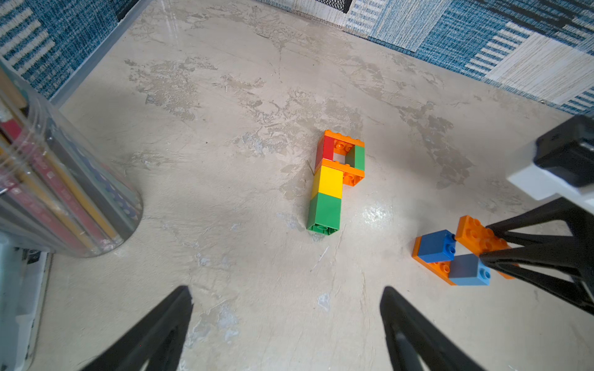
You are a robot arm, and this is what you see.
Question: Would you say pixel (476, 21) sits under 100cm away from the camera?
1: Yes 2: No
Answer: 1: Yes

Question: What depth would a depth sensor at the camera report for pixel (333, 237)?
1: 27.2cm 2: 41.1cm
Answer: 1: 27.2cm

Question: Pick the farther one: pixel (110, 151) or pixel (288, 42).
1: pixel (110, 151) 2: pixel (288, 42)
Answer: 2: pixel (288, 42)

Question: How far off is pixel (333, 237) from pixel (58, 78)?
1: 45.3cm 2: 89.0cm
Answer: 1: 45.3cm

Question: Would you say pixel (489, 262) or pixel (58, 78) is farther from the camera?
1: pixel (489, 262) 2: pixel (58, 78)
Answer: 2: pixel (58, 78)

